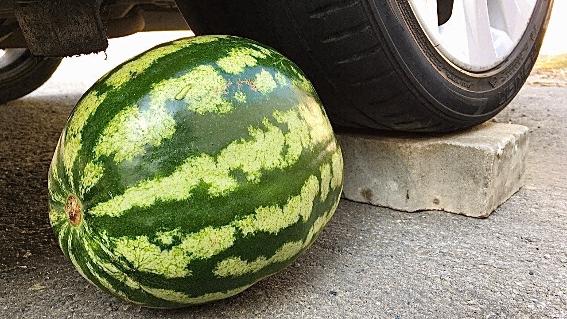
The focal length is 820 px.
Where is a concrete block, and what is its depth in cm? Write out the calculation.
Location: (437, 169)
Edge pixels: (345, 173), (524, 165)
Size in the image = √((524 − 345)² + (173 − 165)²) = 179 px
True size ≈ 23.7 cm
Distance = focal length × true size / size in the image = 820 × 23.7 / 179 = 108.6 cm
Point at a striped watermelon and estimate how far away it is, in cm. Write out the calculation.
Location: (194, 172)
Edge pixels: (60, 242), (321, 106)
Size in the image = √((321 − 60)² + (242 − 106)²) = 294 px
True size ≈ 28.6 cm
Distance = focal length × true size / size in the image = 820 × 28.6 / 294 = 79.8 cm
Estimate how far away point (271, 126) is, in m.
0.813
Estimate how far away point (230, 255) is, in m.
0.788
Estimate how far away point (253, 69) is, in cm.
84.5
